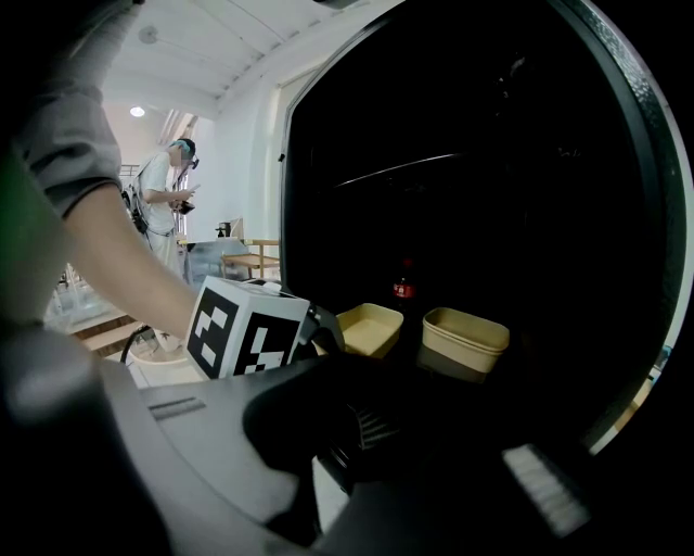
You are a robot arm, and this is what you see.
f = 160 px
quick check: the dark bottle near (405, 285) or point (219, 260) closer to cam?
the dark bottle near (405, 285)
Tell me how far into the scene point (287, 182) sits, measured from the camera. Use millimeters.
226 millimeters
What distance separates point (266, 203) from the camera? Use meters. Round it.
1.47 meters
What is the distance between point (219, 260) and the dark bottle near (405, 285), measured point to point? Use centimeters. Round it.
141 centimeters
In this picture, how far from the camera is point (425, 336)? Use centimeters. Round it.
30 centimeters
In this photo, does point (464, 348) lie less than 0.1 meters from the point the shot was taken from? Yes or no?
no
